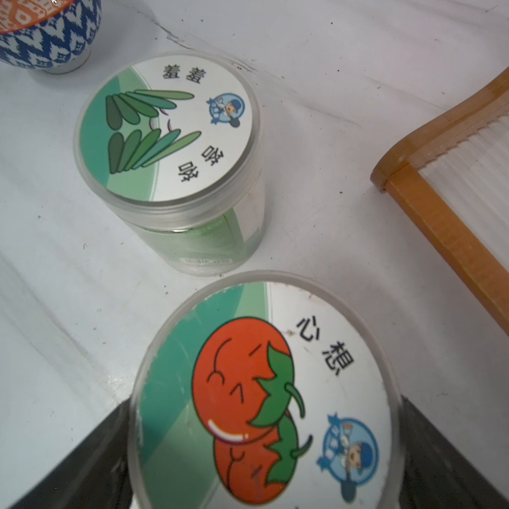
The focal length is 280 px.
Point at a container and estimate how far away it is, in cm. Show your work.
Position in the image: (267, 400)
Endpoints: (133, 390), (397, 390)
Size in the image = 397 - 133 = 264 px
True size ≈ 7.6 cm
Depth = focal length × true size / size in the image = 280 × 7.6 / 264 = 8.1 cm
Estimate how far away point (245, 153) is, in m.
0.117
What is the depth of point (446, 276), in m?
0.180
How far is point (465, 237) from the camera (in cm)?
16.9
